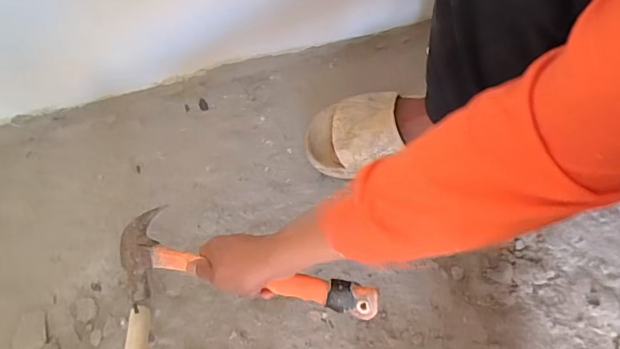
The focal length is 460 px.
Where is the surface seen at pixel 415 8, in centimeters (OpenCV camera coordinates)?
(16.0, -25.2, 69.8)

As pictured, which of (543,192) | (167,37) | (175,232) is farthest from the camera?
(175,232)

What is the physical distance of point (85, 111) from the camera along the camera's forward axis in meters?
0.71

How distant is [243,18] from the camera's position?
61.8cm

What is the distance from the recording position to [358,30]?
2.326 feet

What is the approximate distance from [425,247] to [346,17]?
424mm

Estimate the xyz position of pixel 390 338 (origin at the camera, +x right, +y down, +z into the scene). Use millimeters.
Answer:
(106, 217, 610)

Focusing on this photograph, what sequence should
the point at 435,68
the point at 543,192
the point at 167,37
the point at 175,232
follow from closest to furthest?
the point at 543,192
the point at 435,68
the point at 167,37
the point at 175,232

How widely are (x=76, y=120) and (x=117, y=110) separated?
64 mm

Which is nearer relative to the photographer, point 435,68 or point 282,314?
point 435,68

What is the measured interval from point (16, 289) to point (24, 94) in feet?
0.91

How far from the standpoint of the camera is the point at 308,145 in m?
0.66

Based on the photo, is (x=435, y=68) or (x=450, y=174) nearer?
(x=450, y=174)

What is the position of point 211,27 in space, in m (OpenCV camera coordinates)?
(-0.132, -0.195, 0.612)

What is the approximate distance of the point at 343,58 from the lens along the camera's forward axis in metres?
0.73

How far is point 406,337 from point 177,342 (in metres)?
0.31

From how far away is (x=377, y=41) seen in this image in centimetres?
73.2

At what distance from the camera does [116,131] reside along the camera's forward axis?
0.71 m

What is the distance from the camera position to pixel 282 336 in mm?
610

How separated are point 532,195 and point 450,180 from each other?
0.177 feet

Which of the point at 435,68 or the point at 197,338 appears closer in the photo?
the point at 435,68

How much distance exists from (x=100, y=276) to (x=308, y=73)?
0.43 m

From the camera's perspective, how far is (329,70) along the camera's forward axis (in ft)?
2.40
